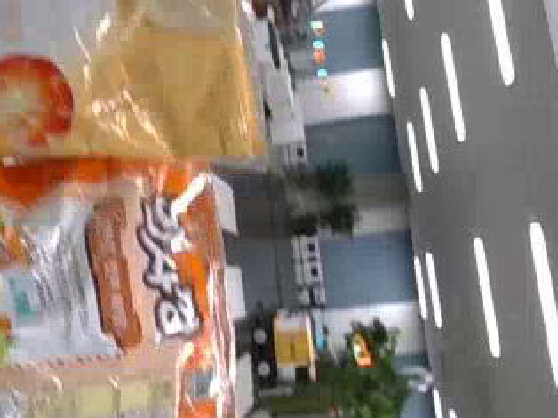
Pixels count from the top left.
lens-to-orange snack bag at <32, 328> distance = 23.9 cm
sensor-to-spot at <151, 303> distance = 26.9 cm
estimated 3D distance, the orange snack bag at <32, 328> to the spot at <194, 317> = 6.9 cm
